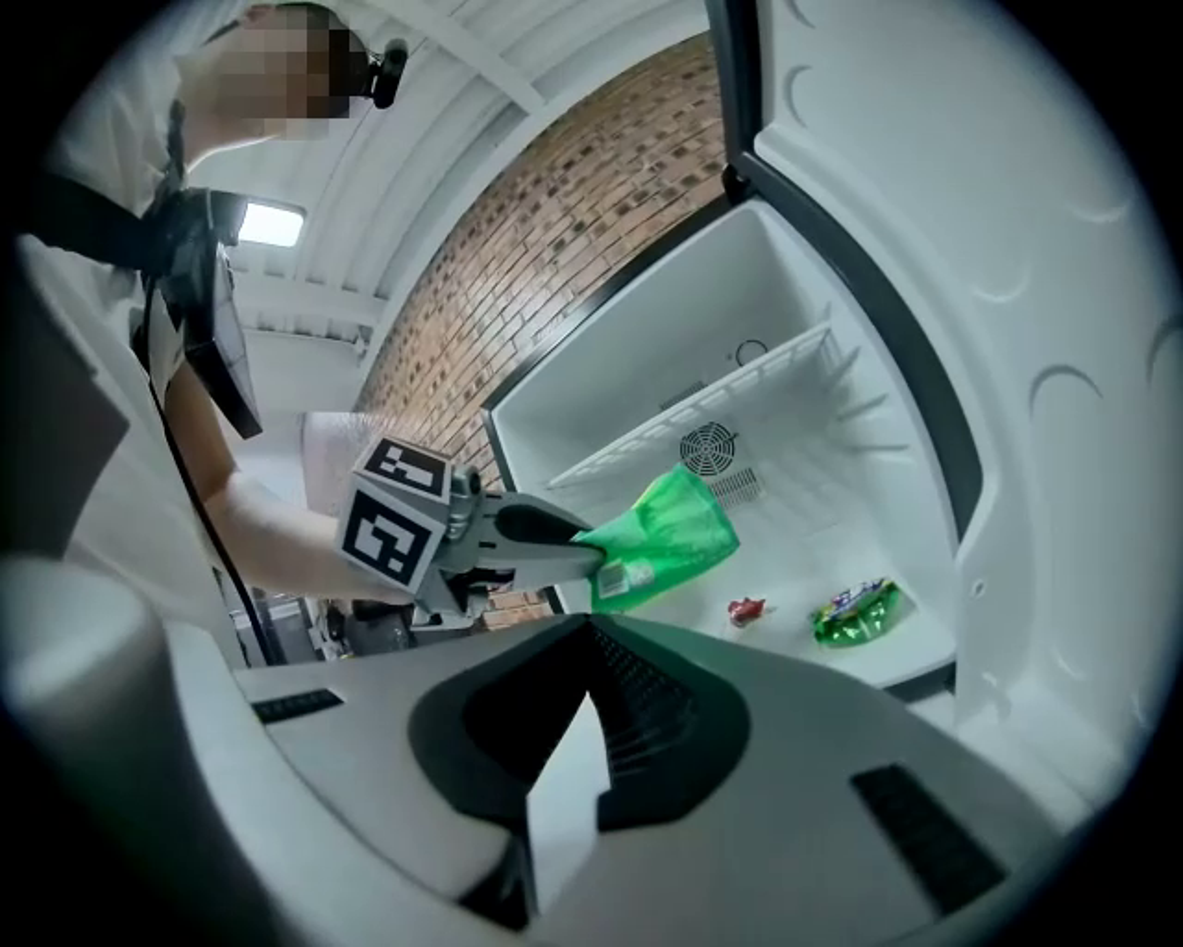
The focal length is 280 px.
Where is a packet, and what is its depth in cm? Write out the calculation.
Pixel: (660, 535)
Opposite edges: (593, 587), (718, 499)
Size in pixels = √((718 - 593)² + (587 - 499)²) = 153 px
Physical size ≈ 12.1 cm
Depth = focal length · physical size / size in pixels = 280 · 12.1 / 153 = 22.1 cm
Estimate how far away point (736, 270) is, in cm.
22.7
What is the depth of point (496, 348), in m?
0.823
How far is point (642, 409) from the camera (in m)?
0.438
